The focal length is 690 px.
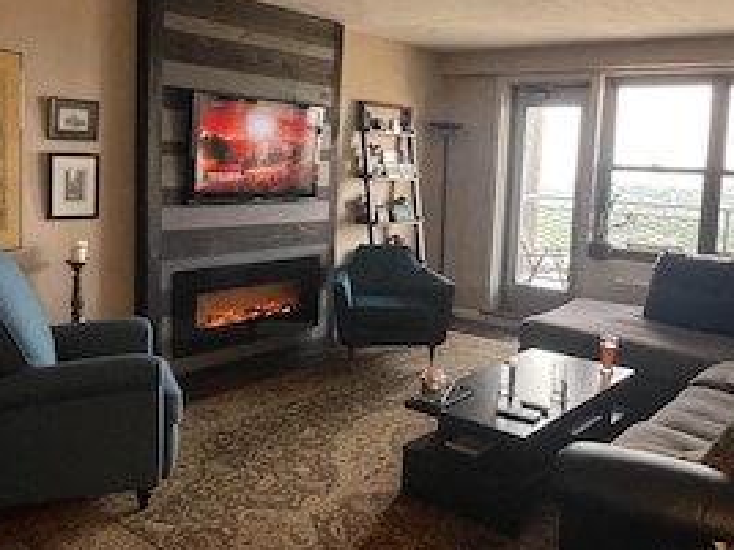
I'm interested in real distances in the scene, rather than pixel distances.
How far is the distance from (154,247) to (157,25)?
1269 mm

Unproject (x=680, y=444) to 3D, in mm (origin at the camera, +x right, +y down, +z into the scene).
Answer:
(1172, 620, 2542)

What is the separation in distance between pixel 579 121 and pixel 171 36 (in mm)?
3429

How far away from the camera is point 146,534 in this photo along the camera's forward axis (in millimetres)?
2730

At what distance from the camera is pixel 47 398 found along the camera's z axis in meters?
2.62

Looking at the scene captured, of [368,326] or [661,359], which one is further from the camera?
[368,326]

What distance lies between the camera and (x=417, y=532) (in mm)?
2753

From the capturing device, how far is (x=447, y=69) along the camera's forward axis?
616cm

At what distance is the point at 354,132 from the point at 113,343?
2.73 meters

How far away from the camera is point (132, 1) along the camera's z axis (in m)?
3.94

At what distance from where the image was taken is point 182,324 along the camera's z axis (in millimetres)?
4342

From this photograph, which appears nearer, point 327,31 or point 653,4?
point 653,4

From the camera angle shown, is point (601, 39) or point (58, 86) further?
point (601, 39)

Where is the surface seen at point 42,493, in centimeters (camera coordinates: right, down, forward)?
(-118, 79, 270)

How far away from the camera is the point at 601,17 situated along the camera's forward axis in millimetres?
4382

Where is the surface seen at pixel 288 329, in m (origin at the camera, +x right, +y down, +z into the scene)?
(-0.53, 0.37, 5.04)

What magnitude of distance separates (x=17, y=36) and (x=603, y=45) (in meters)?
4.10

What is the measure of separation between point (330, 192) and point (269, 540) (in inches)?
120

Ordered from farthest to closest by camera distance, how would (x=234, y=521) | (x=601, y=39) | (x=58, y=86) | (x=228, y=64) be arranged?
(x=601, y=39) > (x=228, y=64) > (x=58, y=86) > (x=234, y=521)

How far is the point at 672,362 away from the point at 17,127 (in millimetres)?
3663

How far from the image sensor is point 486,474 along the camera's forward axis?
280 centimetres

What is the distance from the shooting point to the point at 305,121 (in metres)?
4.93

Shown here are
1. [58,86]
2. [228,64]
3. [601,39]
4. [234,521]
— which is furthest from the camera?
[601,39]
